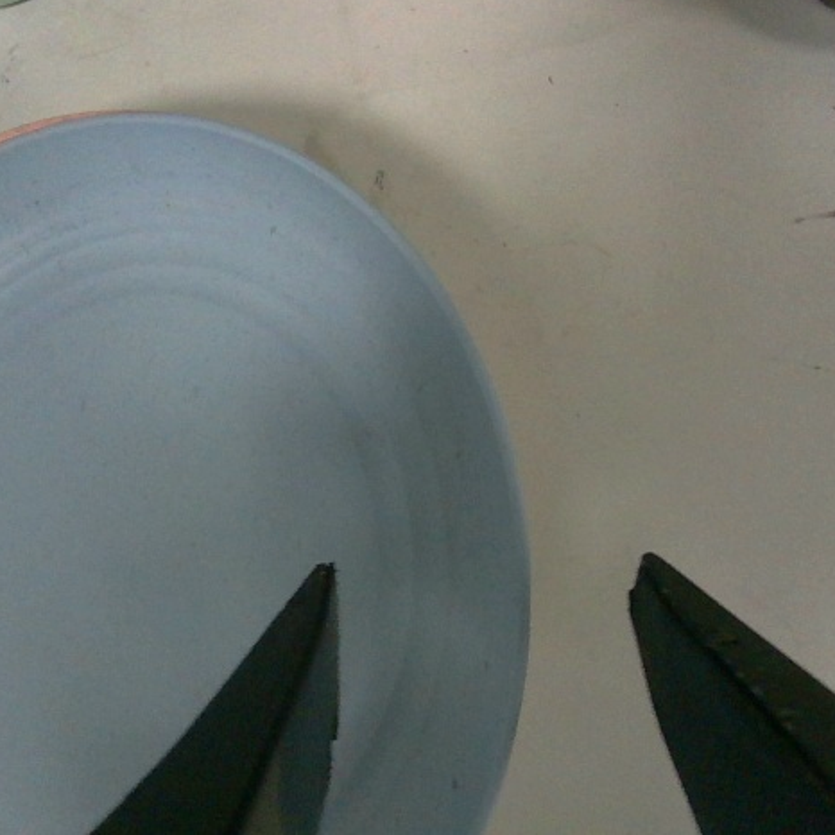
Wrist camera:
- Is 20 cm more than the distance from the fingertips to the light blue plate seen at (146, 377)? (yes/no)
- yes
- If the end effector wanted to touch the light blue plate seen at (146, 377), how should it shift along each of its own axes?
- left by 7.7 cm; down by 2.1 cm; forward by 10.1 cm
